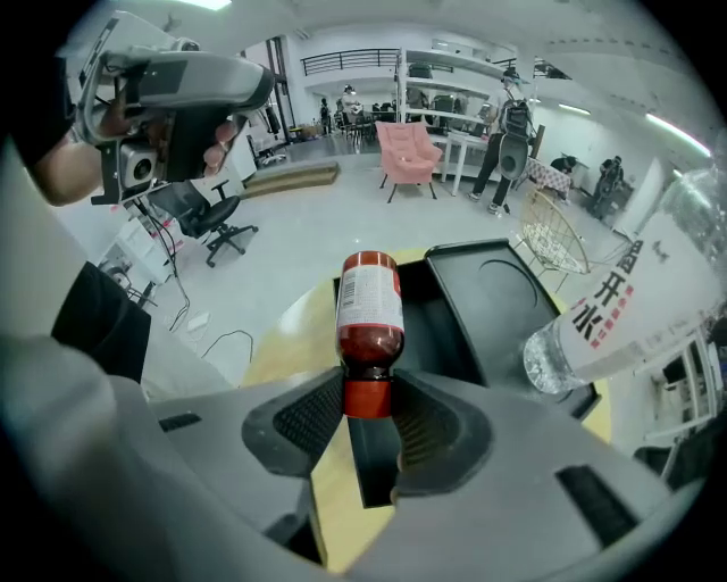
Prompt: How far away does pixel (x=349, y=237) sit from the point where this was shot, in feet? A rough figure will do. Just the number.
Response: 5

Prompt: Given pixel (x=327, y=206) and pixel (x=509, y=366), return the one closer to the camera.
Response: pixel (x=509, y=366)

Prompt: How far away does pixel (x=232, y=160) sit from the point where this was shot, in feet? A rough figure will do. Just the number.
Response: 7

